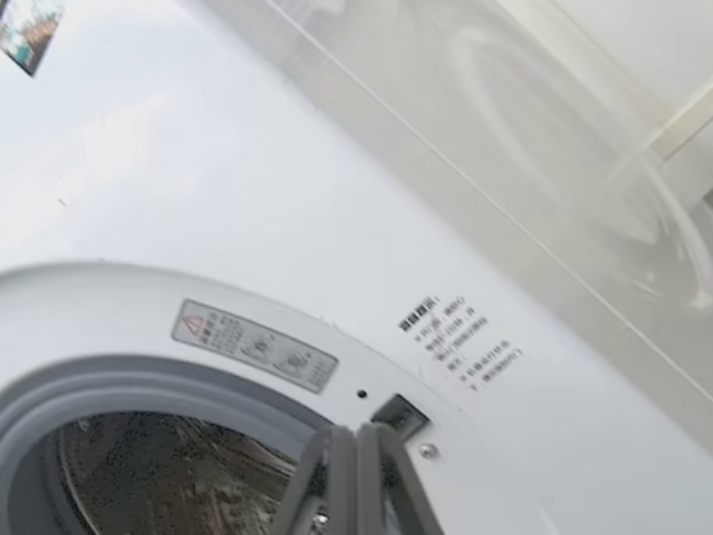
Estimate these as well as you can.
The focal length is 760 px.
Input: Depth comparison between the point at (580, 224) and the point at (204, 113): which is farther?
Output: point at (580, 224)
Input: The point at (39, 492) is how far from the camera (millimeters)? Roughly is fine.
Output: 516
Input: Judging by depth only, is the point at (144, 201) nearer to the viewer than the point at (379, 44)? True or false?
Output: True
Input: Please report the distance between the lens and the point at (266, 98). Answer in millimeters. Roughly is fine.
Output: 303
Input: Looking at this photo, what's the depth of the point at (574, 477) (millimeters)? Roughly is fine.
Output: 340
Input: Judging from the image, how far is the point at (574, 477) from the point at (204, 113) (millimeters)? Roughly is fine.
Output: 225
